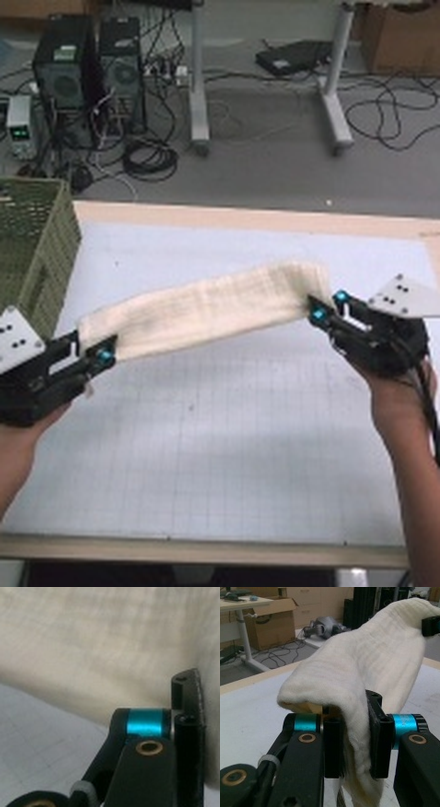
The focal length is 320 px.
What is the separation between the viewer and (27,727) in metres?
0.331

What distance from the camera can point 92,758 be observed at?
29.1 cm

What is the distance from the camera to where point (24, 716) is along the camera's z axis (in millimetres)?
346

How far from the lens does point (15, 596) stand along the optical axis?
0.554 ft

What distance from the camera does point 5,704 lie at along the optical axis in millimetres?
364

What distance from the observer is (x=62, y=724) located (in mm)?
330

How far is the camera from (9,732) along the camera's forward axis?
1.076 ft

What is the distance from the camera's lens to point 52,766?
290 millimetres

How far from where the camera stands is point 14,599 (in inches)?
6.61
